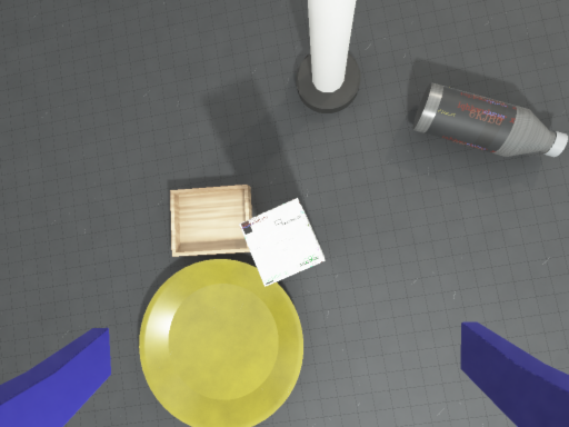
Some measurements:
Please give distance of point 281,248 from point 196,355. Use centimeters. 27 centimetres
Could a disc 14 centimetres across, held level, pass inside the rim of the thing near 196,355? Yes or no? Yes
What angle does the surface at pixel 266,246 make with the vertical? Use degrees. 90°
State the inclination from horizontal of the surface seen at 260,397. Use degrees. 26°
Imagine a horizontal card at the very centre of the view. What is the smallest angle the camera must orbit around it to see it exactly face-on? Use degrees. 8°
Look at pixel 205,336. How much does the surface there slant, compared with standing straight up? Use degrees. 90°
